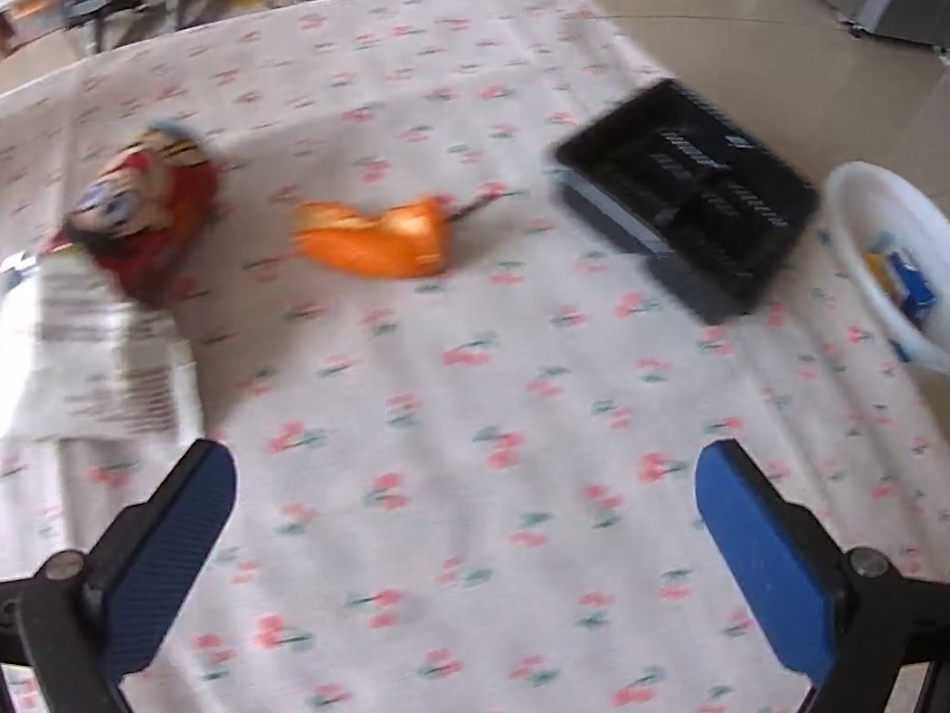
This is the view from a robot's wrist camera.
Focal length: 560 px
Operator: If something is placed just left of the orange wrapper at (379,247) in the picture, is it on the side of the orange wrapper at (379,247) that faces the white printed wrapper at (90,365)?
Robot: Yes
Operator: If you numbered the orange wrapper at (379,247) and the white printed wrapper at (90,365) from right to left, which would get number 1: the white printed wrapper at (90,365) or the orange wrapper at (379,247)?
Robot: The orange wrapper
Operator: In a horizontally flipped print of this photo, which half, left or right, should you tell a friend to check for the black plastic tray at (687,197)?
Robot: Left
